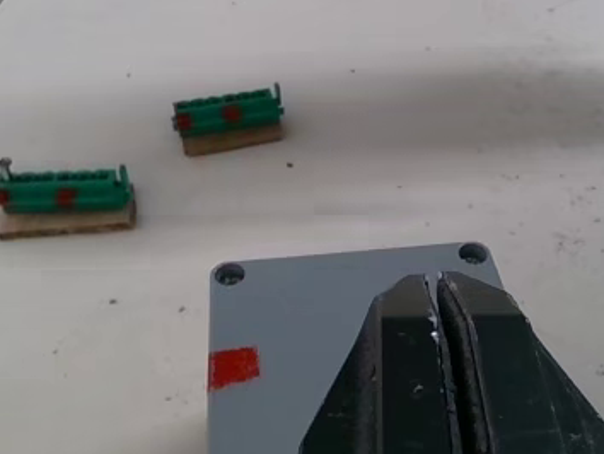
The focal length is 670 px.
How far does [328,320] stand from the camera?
0.156 m

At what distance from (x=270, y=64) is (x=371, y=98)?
6.1 cm

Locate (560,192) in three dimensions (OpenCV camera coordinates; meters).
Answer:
(0.109, -0.015, 0.275)

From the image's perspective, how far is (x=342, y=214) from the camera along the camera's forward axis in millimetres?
268

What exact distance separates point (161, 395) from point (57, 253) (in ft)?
0.257

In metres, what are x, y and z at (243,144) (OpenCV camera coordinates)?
(-0.026, -0.036, 0.303)

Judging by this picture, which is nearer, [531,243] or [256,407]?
[256,407]

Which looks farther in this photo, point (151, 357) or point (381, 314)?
point (151, 357)

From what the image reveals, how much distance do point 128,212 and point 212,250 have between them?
37 millimetres

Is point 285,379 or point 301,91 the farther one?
point 301,91

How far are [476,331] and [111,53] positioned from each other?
1.095 ft

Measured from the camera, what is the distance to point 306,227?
10.35 inches

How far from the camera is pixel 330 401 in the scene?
7.1cm

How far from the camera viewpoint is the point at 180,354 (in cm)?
21.9

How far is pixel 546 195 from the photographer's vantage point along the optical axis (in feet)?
0.900

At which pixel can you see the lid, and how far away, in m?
[318, 345], 0.151 m

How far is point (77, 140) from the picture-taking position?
308 mm

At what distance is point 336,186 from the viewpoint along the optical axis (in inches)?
11.09
